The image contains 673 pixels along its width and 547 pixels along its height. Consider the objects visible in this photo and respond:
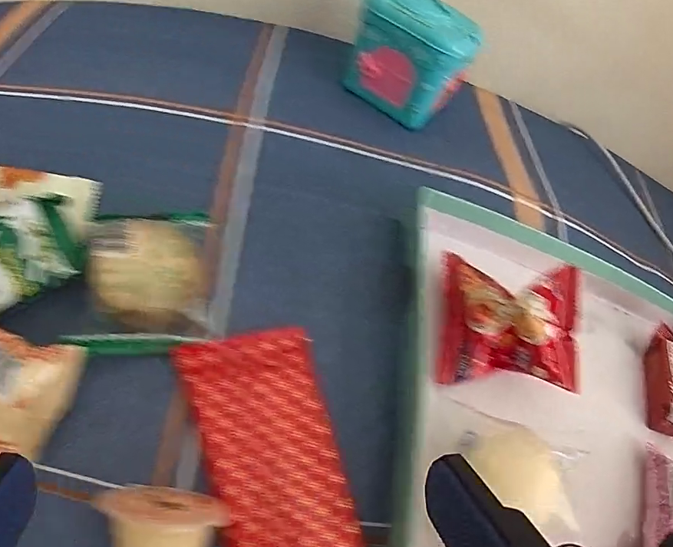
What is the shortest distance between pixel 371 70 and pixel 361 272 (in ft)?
0.54

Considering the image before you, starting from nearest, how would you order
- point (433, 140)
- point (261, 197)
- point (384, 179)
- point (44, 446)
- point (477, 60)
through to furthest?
point (44, 446)
point (261, 197)
point (384, 179)
point (433, 140)
point (477, 60)

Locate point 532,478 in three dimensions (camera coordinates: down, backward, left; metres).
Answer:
(0.085, -0.182, -0.091)

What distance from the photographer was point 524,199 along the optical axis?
34.1cm

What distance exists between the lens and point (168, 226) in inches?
8.45

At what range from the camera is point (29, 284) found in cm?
16.8

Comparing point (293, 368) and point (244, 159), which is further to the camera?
point (244, 159)

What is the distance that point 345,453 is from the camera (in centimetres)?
20.3

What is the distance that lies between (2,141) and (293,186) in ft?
0.60

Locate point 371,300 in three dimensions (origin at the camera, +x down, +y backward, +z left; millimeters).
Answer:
(14, -250, -19)

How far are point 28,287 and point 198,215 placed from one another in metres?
0.10

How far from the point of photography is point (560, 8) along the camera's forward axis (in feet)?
1.18

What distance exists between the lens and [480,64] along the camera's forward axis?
0.42m

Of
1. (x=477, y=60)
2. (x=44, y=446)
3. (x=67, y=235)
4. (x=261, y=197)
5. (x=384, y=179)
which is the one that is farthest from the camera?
(x=477, y=60)

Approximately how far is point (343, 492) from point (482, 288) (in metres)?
0.12

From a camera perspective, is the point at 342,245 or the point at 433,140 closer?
the point at 342,245

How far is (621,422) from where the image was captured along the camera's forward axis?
27.1cm

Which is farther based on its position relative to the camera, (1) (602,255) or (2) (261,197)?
(1) (602,255)

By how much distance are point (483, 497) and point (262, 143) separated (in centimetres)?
24.8

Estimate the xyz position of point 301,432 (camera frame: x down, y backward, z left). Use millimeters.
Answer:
(67, -193, 14)

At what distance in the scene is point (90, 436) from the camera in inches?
6.68

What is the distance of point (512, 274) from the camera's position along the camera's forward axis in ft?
0.97

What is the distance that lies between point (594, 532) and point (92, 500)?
0.28 m
